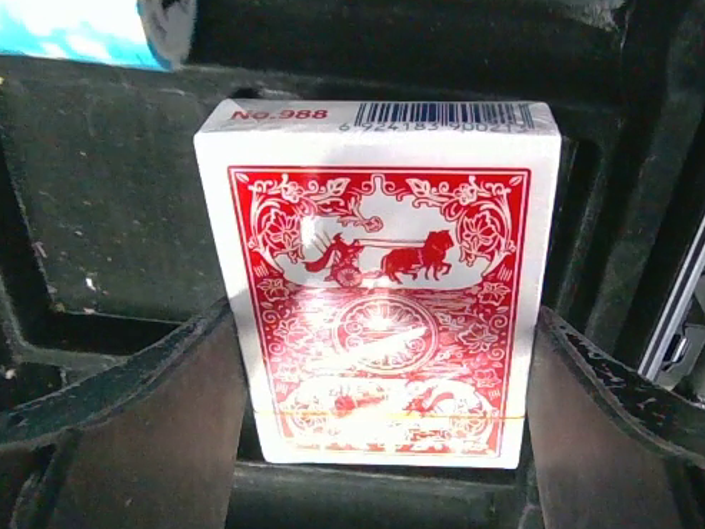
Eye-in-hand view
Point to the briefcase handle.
I don't see any briefcase handle in this image.
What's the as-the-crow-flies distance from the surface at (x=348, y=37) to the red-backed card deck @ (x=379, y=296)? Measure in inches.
about 2.7 inches
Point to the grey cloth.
This image doesn't seem to have a grey cloth in it.
